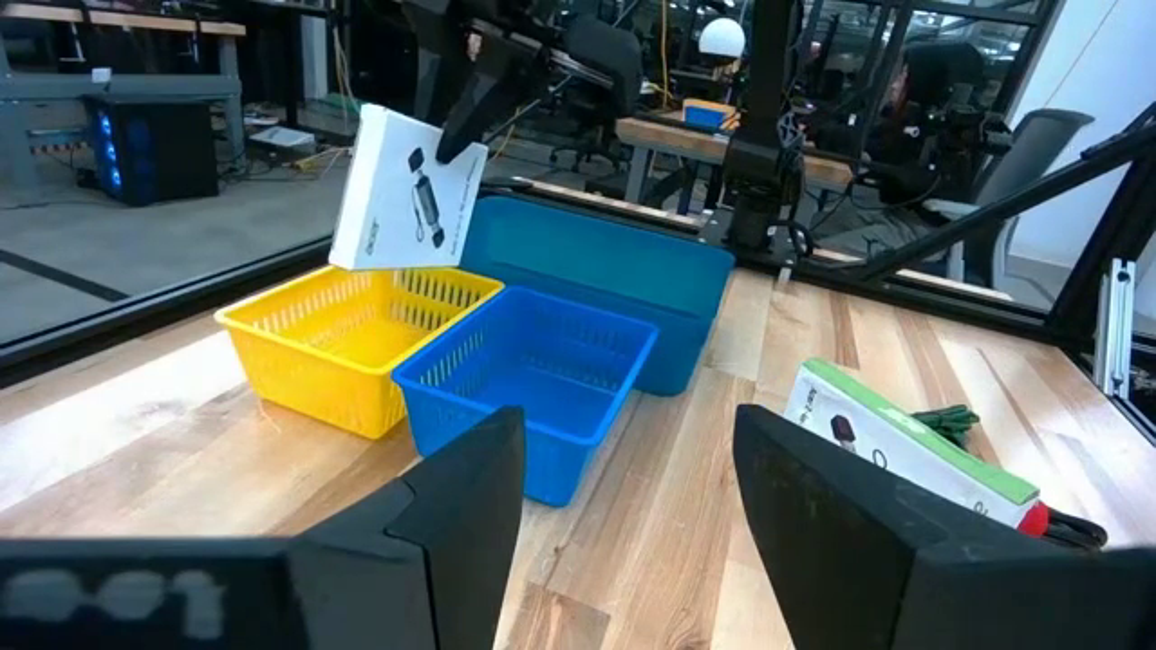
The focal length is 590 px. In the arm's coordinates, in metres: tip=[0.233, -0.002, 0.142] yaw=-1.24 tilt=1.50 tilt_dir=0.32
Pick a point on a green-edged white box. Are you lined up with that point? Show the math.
Green-edged white box: at (837, 407)
Spot straight below the gripper: below the picture
Error right in the picture ≈ 0.135 m
Error up in the picture ≈ 0.166 m
Picture right, in the arm's axes = (cos(yaw), sin(yaw)) = (cos(-1.24), sin(-1.24)) = (0.325, -0.946)
Picture up, in the arm's axes = (-sin(yaw), cos(yaw)) = (0.946, 0.325)
Move = error right × picture right + error up × picture up = 0.135 × (0.325, -0.946) + 0.166 × (0.946, 0.325) = (0.201, -0.074) m
Target = tip + move = (0.233, -0.002) + (0.201, -0.074) = (0.434, -0.076) m
Length of the move = √(0.201² + (-0.074)²) = 0.214 m
Lined up (within 0.02 m)? 0.214 ≥ 0.02, so no
